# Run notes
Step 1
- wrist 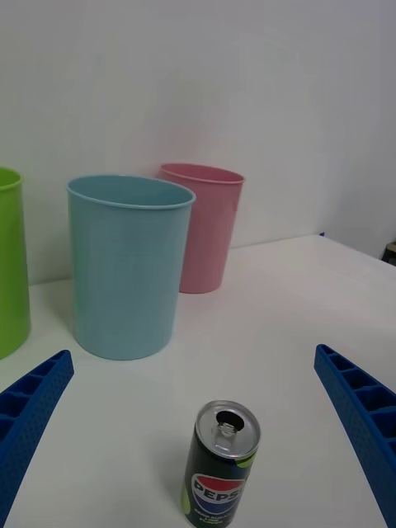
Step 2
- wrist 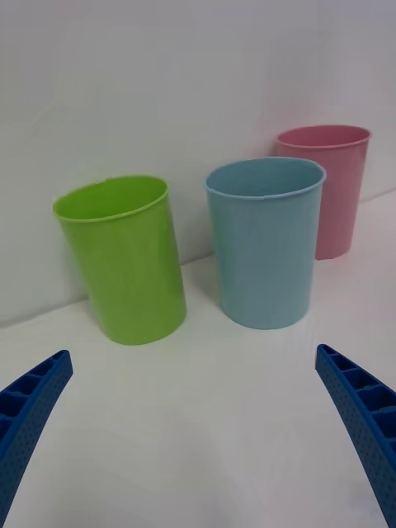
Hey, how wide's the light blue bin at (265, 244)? 146mm.
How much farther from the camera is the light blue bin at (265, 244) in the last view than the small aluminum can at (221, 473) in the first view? 181mm.
